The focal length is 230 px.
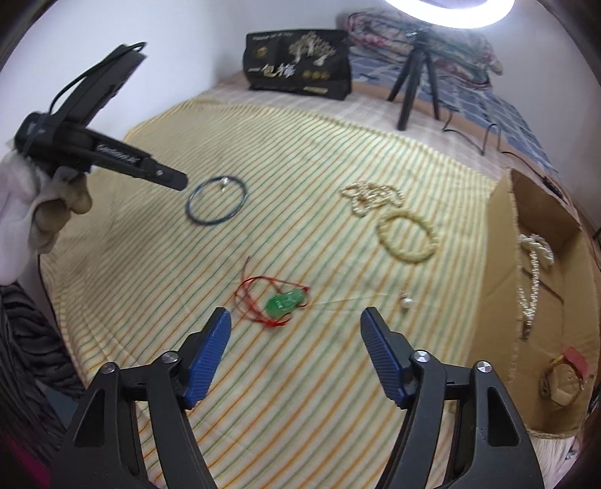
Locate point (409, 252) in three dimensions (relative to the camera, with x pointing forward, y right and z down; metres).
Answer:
(0.185, 0.100, 0.002)

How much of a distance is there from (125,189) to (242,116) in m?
0.224

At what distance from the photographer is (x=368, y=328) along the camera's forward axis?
0.100 meters

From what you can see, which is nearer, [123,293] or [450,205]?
[123,293]

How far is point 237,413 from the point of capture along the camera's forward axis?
0.417 ft

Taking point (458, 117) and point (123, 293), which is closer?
point (123, 293)

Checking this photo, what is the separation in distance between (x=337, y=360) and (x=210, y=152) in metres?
0.293

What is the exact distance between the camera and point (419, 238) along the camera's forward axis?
19.3 cm

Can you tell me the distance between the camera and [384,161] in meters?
0.256

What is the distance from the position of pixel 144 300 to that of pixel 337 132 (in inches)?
12.49

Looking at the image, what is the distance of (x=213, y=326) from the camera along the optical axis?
92mm

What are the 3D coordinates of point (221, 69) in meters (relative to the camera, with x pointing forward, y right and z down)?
(0.466, -0.204, -0.496)

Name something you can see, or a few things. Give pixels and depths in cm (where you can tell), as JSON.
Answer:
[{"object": "green pendant", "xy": [284, 301], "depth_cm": 17.1}, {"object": "necklace", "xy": [533, 271]}]

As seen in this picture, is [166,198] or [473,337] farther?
[166,198]

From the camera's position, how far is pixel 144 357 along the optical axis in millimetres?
148

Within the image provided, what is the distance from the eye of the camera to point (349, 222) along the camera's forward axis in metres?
0.207

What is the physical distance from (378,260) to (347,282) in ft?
0.112

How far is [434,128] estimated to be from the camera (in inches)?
12.62
